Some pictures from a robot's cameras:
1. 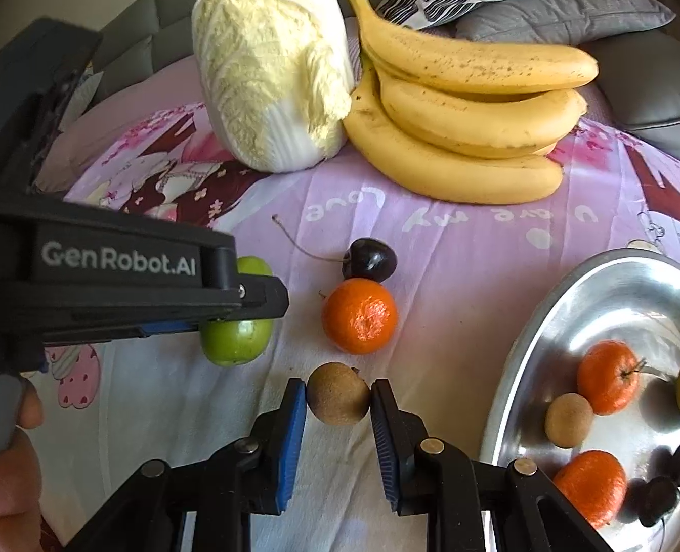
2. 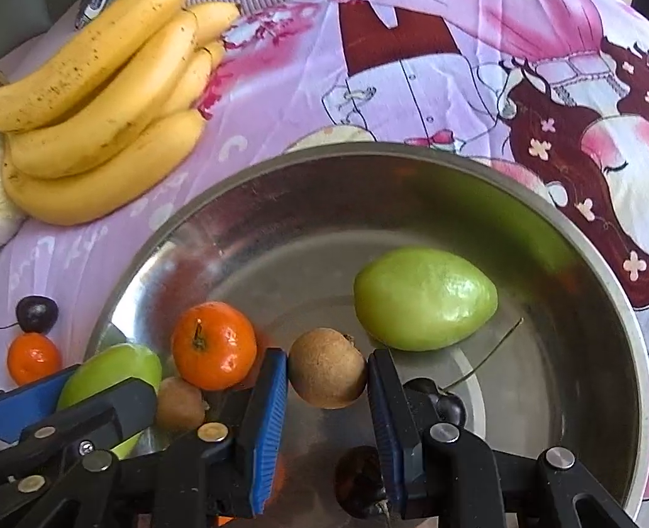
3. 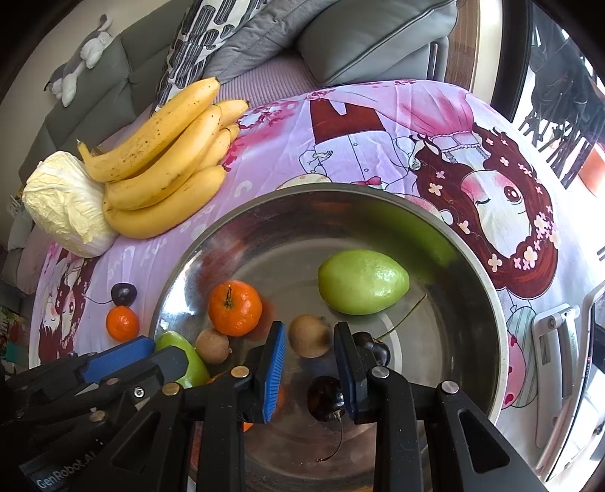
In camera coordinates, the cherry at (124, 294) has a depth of 184mm.
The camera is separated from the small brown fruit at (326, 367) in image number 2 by 114mm.
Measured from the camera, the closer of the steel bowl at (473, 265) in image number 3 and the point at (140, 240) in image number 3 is the steel bowl at (473, 265) in image number 3.
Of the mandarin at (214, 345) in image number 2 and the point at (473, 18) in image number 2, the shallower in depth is the mandarin at (214, 345) in image number 2.
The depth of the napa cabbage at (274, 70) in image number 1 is 152mm.
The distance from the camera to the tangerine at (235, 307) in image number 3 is 140mm.
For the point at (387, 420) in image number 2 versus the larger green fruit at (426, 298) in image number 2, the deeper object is the larger green fruit at (426, 298) in image number 2.
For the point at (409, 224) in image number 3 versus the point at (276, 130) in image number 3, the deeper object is the point at (276, 130) in image number 3.
